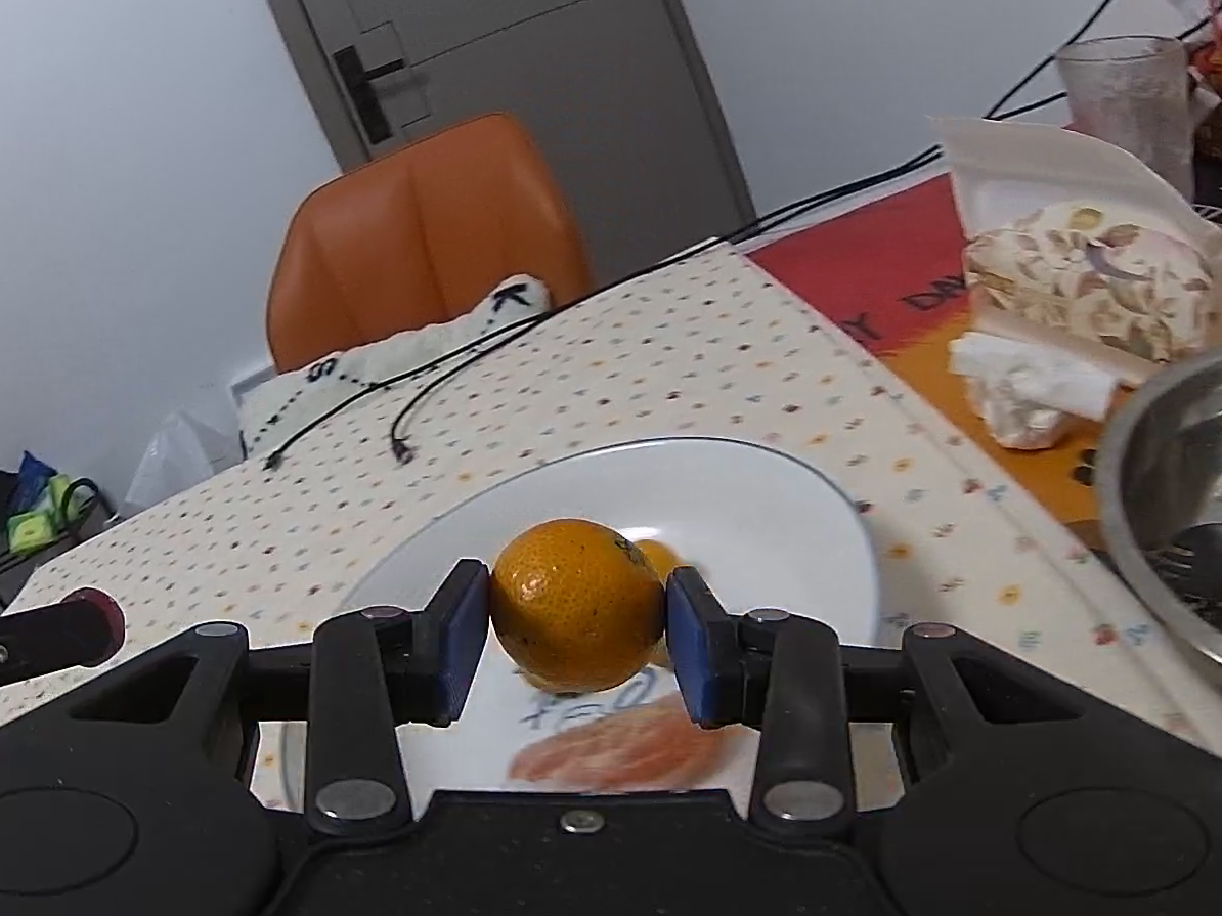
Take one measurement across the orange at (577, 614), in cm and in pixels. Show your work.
True span ~ 3.1 cm
Endpoints: (577, 519), (577, 691)
Span in pixels = 691 - 519 = 172 px
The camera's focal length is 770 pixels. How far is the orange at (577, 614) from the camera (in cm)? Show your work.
Distance = focal length * true span / span in pixels = 770 * 3.1 / 172 = 13.9 cm
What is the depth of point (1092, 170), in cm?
24.9
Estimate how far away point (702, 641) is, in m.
0.101
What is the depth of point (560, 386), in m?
0.489
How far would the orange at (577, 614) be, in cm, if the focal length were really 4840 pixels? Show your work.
Distance = focal length * true span / span in pixels = 4840 * 3.1 / 172 = 87.2 cm
